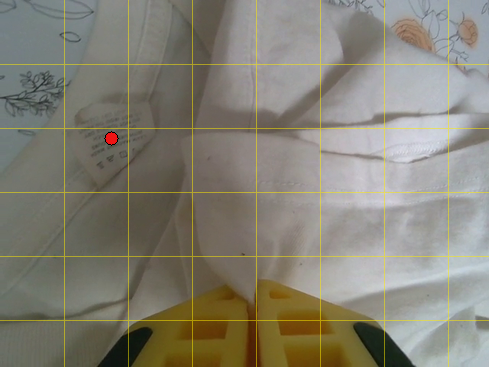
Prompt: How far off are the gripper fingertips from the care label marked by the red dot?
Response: 0.078 m

